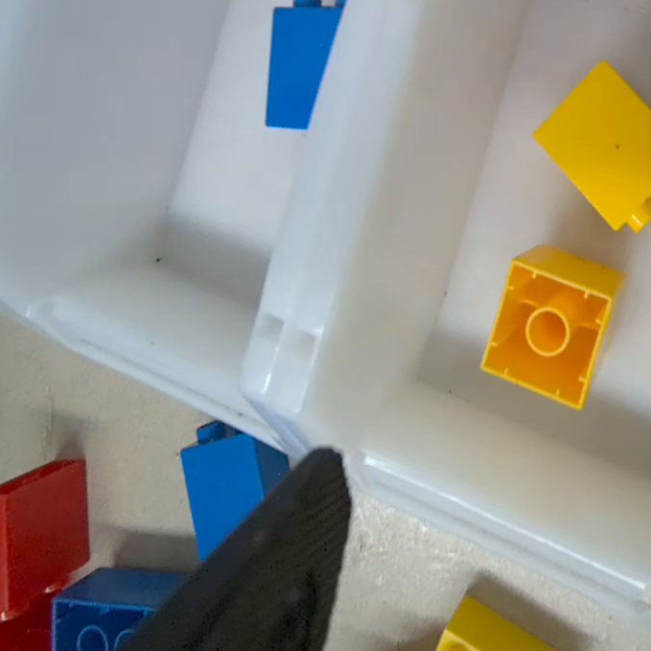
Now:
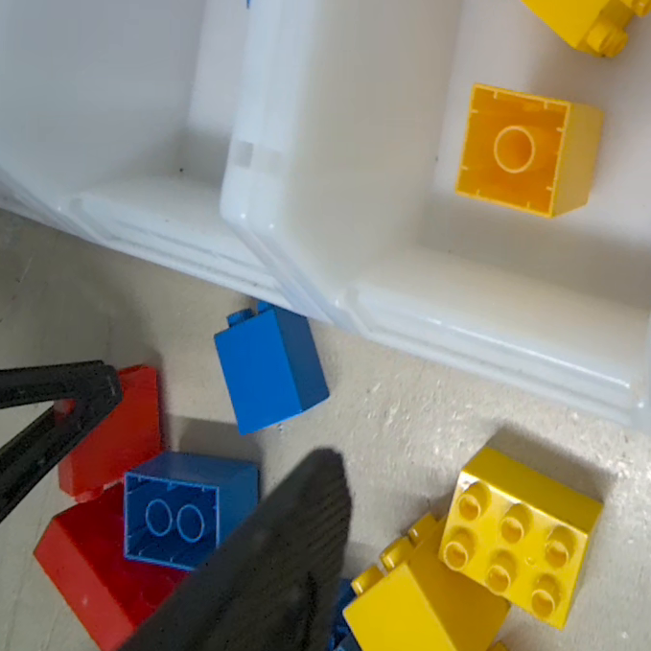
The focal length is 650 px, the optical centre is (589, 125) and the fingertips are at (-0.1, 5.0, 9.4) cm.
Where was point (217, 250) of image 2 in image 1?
[205, 383]
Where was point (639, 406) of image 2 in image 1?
out of view
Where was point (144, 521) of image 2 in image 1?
[75, 649]
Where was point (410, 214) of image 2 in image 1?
[413, 355]
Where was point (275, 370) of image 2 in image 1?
[246, 496]
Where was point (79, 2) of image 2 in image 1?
[78, 98]
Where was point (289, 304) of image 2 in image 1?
[278, 446]
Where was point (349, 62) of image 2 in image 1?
[389, 233]
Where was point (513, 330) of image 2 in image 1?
[525, 515]
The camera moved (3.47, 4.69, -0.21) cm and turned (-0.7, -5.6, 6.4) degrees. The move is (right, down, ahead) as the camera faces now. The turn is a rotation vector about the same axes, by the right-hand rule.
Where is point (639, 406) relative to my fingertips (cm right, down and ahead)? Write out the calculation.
In image 1: out of view, so can't triangulate
Estimated depth ~ 17.9 cm
Right of the camera ~ 1.4 cm
Down from the camera ~ 7.2 cm
Offset = (right, down, depth) - fingertips = (1.4, 7.2, 17.9) - (-0.1, 5.0, 9.4) = (1.5, 2.2, 8.5) cm
Between the fingers? no
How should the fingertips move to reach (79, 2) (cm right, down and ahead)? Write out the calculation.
In image 1: (78, 98)
Lens distortion: small
With the camera's turn undone = (78, 98) rotated by (0.7, 5.6, -6.4) degrees = (173, 142)
Parallax in y = 142 - 2 = 140 px
Pixels from centre = 142 - 125 = 17 px
Depth = (focal length * move down - pixels from centre * move ahead) / parallax = (650 * 4.69 - 17 * (-0.21)) / 140 = (3048.5 - (-3.57)) / 140 = 3052.07 / 140 = 21.8 cm
Right of the camera ~ -17.2 cm
Down from the camera ~ -3.9 cm
Offset = (right, down, depth) - fingertips = (-17.2, -3.9, 21.8) - (-0.1, 5.0, 9.4) = (-17.1, -8.9, 12.4) cm
Between the fingers? no
